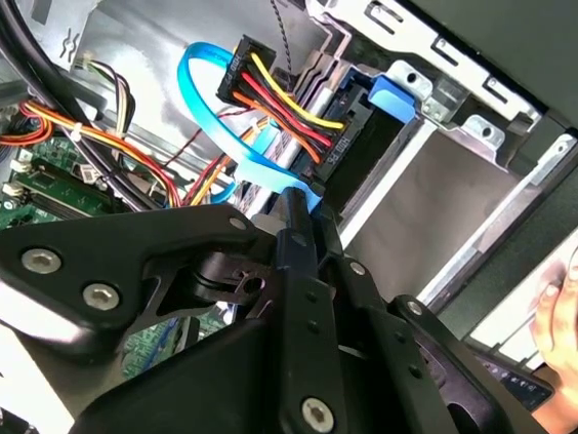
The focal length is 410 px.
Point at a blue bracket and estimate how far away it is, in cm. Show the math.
Location: (387, 96)
Edge pixels: (373, 87), (415, 113)
Size in pixels = sqrt((415 - 373)^2 + (113 - 87)^2) = 49 px
True size ≈ 1.7 cm
Distance = focal length * true size / size in pixels = 410 * 1.7 / 49 = 14.2 cm
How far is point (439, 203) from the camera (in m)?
0.23
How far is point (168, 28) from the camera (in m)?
0.27
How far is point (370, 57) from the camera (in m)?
0.15
